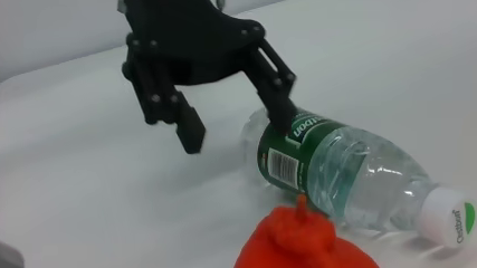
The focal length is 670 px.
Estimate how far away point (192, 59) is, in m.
0.39
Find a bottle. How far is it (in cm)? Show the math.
Position in the image: (353, 174)
Opposite edges: (343, 223), (373, 134)
Apparent span = sqrt((373 - 343)^2 + (223 - 134)^2) = 94 px
Actual span ≈ 5.9 cm
Depth = focal length * actual span / apparent span = 670 * 5.9 / 94 = 42.1 cm
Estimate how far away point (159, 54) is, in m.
0.38
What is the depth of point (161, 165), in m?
0.58
